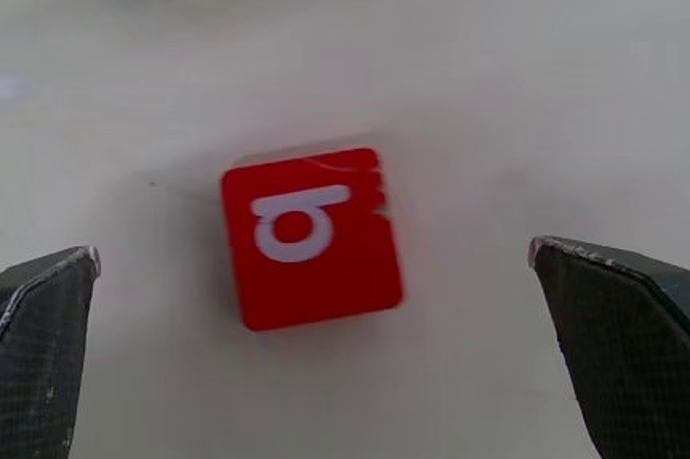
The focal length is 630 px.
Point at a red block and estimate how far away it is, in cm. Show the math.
Location: (309, 229)
Endpoints: (232, 252), (392, 226)
Span in the image = √((392 - 232)² + (252 - 226)²) = 162 px
Real span ≈ 2.8 cm
Distance from the camera = focal length × real span / span in the image = 630 × 2.8 / 162 = 10.9 cm
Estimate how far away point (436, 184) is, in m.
0.12
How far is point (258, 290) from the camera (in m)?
0.11
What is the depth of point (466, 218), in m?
0.12
